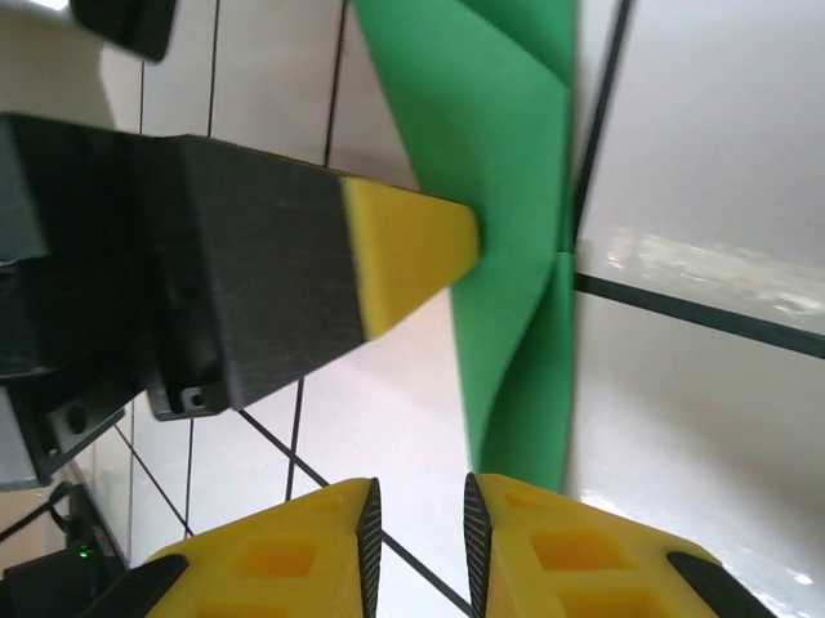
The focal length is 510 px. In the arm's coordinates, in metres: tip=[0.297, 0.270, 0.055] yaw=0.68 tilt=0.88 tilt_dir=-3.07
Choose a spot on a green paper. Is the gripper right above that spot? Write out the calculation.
Green paper: pixel (480, 106)
Spot straight below the gripper: (547, 452)
Error right in the image ≈ -0.014 m
Error up in the image ≈ 0.087 m
Image right, in the arm's axes = (cos(yaw), sin(yaw)) = (cos(0.68), sin(0.68)) = (0.778, 0.629)
Image up, in the arm's axes = (-sin(yaw), cos(yaw)) = (-0.629, 0.778)
Move = error right * image right + error up * image up = -0.014 * (0.778, 0.629) + 0.087 * (-0.629, 0.778) = (-0.066, 0.059) m
Goal = tip + move = (0.297, 0.270) + (-0.066, 0.059) = (0.231, 0.329) m
Length of the move = sqrt((-0.066)^2 + 0.059^2) = 0.089 m
Lined up (within 0.02 m)? 0.089 >= 0.02, so no
